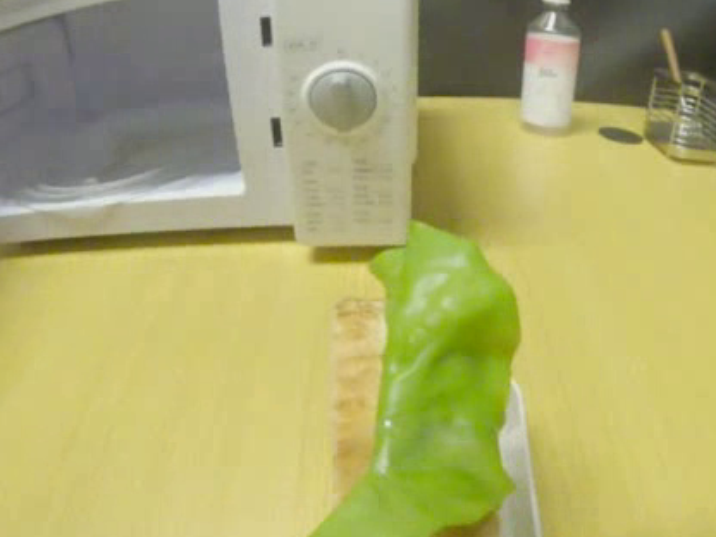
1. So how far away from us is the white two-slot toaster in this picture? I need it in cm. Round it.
not in frame
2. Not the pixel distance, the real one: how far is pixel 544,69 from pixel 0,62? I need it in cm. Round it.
52
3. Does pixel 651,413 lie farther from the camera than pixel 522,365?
no
